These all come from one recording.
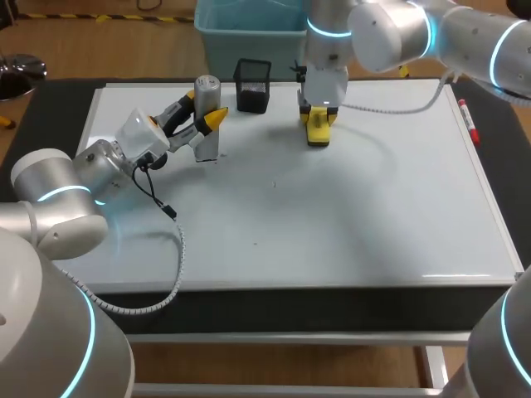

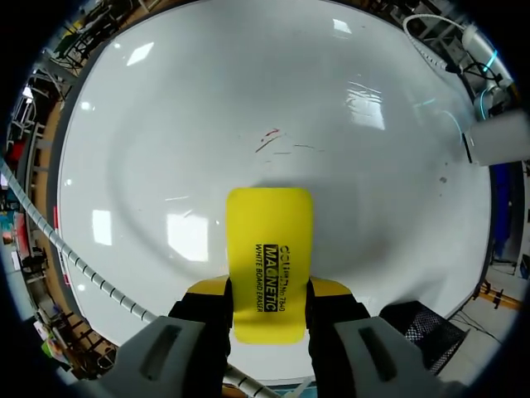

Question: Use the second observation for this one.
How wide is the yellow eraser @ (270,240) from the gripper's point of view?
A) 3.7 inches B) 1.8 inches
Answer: B)

